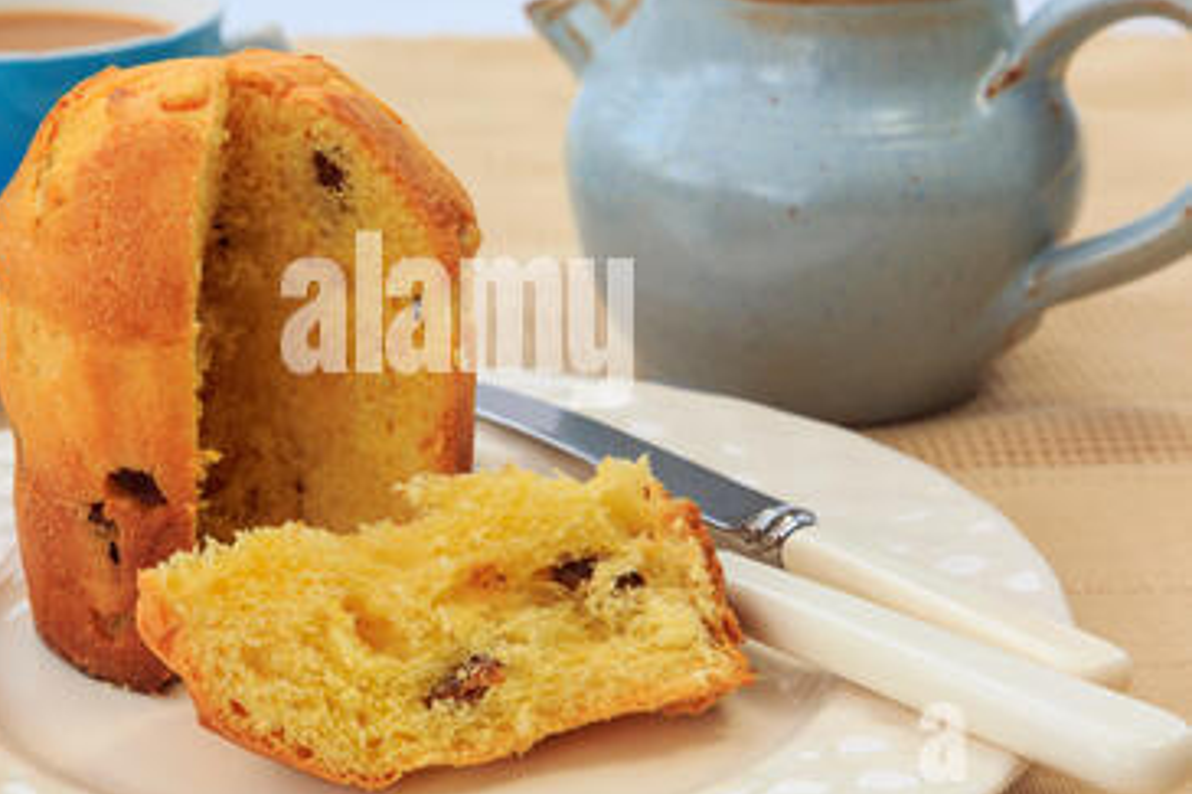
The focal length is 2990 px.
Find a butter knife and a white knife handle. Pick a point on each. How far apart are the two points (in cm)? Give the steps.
Butter knife: pixel (818, 540), depth ≈ 55.8 cm
White knife handle: pixel (955, 606), depth ≈ 53.2 cm
Gap in the image plane ≈ 2.3 cm
Depth gap = 55.8 − 53.2 = 2.6 cm
Total distance = √(gap in the image plane² + depth gap²) = √(2.3² + 2.6²) = 3.5 cm
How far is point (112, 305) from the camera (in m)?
0.53
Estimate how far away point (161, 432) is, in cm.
53.8
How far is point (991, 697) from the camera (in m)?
0.50
